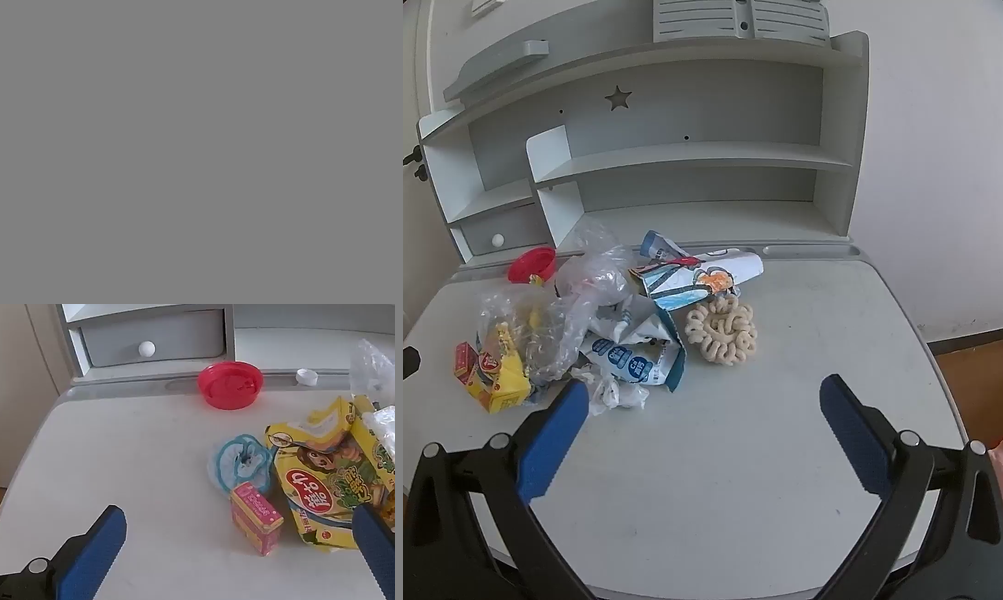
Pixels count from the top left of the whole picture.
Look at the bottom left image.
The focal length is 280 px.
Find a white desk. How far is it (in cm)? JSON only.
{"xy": [144, 461], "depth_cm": 28.6}
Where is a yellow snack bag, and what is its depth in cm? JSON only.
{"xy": [331, 493], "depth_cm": 20.4}
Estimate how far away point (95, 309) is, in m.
0.371
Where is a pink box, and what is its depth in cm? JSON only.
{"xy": [257, 518], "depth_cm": 18.2}
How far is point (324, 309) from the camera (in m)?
0.493
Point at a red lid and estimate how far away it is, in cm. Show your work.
Location: (230, 384)
Edges: (196, 385), (262, 385)
Apparent span = 262 - 196 = 66 px
Actual span ≈ 8.4 cm
Depth = focal length · actual span / apparent span = 280 · 8.4 / 66 = 35.6 cm
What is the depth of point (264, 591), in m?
0.188
